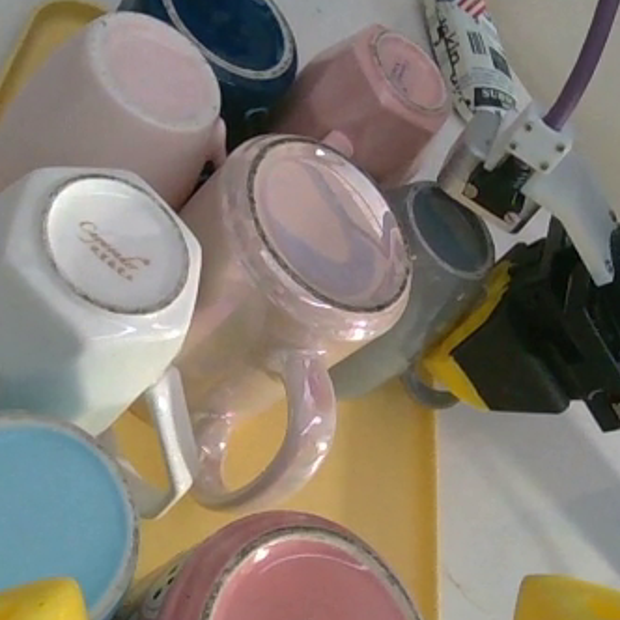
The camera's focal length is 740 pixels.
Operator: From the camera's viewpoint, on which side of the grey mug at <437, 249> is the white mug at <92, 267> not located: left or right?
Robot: right
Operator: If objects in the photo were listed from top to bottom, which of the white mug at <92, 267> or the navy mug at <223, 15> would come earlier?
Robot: the navy mug
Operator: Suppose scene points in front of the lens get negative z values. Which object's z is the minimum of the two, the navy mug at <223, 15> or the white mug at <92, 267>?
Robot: the navy mug
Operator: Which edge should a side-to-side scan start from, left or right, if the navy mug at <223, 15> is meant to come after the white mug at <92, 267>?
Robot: left
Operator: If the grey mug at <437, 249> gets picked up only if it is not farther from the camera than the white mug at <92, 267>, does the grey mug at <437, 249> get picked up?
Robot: no
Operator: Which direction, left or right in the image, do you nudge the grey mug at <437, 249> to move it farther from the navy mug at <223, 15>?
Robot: right
